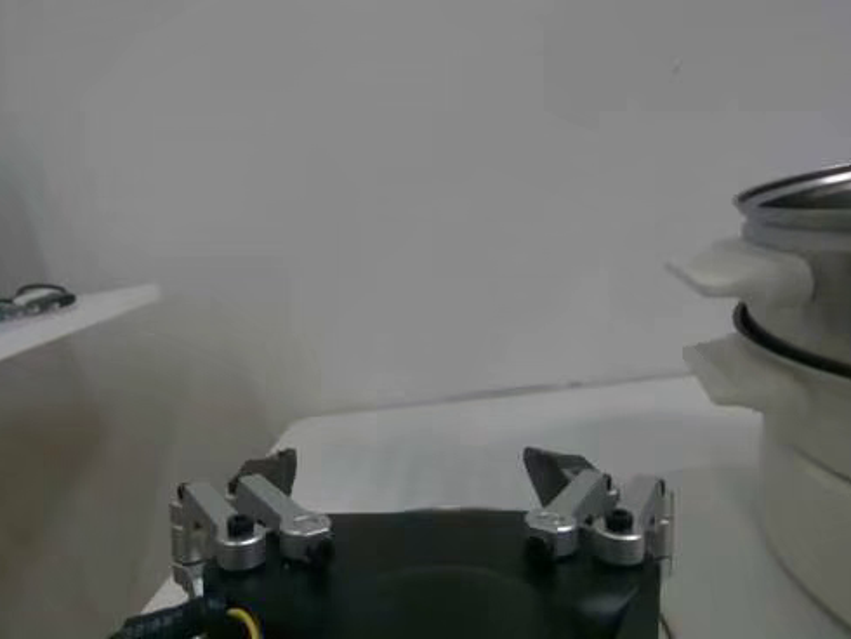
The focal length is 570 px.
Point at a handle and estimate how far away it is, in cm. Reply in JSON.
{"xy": [752, 273], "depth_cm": 27.1}
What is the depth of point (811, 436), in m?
0.28
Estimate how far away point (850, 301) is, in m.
0.24
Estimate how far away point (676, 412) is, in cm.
55.9
